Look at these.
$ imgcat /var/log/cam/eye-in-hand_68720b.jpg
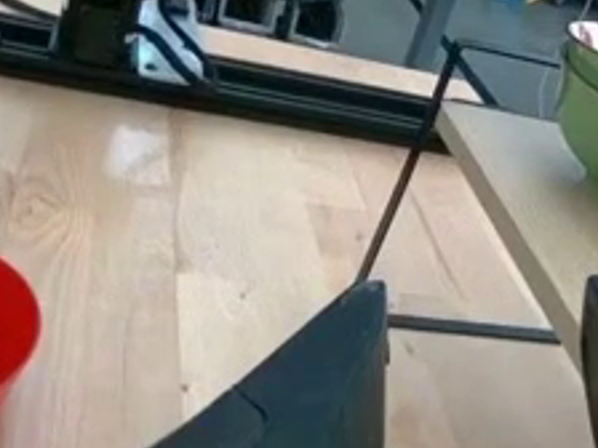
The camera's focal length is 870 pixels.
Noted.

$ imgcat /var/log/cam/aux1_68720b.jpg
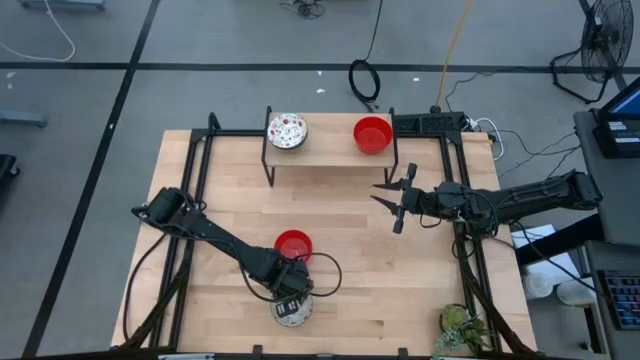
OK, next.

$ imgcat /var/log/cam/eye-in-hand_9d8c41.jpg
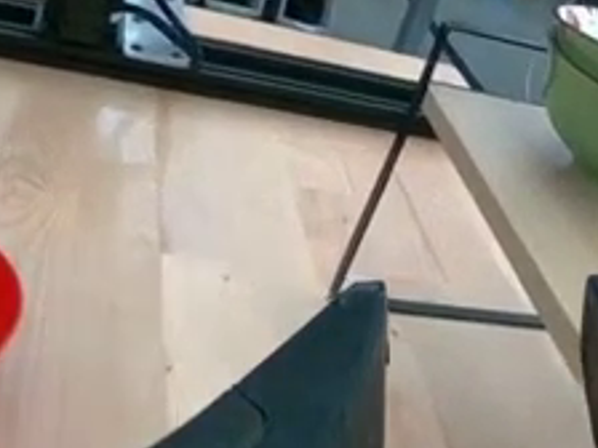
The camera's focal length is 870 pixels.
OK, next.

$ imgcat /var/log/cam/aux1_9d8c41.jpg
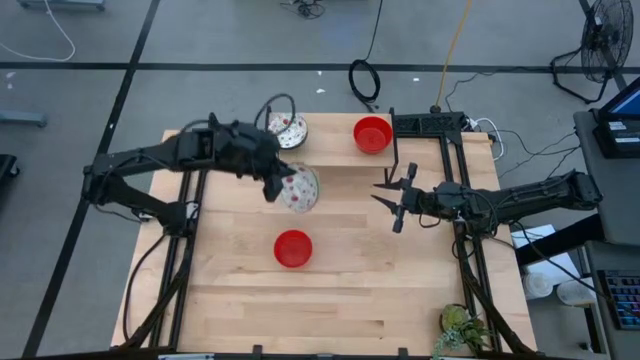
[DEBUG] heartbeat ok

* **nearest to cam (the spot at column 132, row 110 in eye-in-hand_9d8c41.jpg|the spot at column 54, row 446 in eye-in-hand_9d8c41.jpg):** the spot at column 54, row 446 in eye-in-hand_9d8c41.jpg
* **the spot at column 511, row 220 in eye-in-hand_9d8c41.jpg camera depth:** 13 inches
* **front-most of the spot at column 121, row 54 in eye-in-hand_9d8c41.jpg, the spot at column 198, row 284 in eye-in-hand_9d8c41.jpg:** the spot at column 198, row 284 in eye-in-hand_9d8c41.jpg
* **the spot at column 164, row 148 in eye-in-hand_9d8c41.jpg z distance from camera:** 24 inches
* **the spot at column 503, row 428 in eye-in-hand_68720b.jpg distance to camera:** 18 inches
